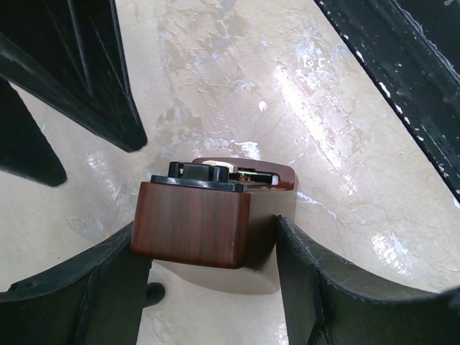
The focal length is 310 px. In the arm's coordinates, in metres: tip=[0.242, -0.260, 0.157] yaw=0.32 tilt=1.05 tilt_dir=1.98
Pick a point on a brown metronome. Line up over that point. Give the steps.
Brown metronome: pixel (209, 208)
Going straight down, the gripper lands at: (213, 225)
Gap right in the picture: about 0.009 m
Gap up in the picture: about 0.003 m
Picture right, in the arm's axes = (cos(yaw), sin(yaw)) = (cos(0.32), sin(0.32)) = (0.949, 0.315)
Picture up, in the arm's axes = (-sin(yaw), cos(yaw)) = (-0.315, 0.949)
Move = gap right * picture right + gap up * picture up = 0.009 * (0.949, 0.315) + 0.003 * (-0.315, 0.949) = (0.008, 0.006) m
New position = tip + move = (0.242, -0.260) + (0.008, 0.006) = (0.250, -0.254) m
Distance to move = sqrt(0.008^2 + 0.006^2) = 0.010 m
Lined up to begin with (within 0.02 m)? 0.010 < 0.02, so yes
